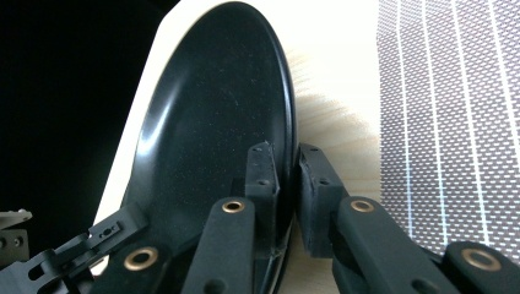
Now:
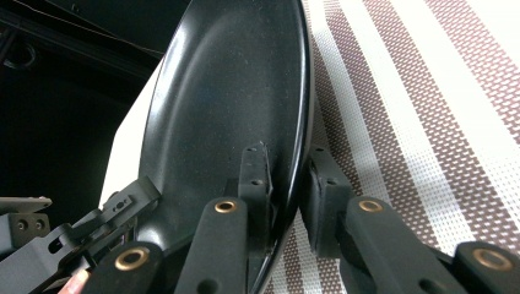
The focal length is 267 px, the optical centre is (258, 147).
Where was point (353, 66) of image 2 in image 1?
out of view
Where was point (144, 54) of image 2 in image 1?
out of view
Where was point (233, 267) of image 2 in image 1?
on the gripper
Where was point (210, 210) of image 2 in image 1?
on the gripper
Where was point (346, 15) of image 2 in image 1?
out of view
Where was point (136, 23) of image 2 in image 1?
out of view
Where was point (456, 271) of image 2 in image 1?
on the gripper
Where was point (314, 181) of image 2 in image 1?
on the gripper
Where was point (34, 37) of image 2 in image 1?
out of view
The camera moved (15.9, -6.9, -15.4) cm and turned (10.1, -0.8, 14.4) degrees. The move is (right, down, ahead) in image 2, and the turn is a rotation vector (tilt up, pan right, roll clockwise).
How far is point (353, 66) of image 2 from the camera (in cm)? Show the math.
In image 1: out of view, so can't triangulate
Depth ~ 15.1 cm
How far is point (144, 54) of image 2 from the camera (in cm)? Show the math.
In image 1: out of view, so can't triangulate
Depth ~ 156.3 cm
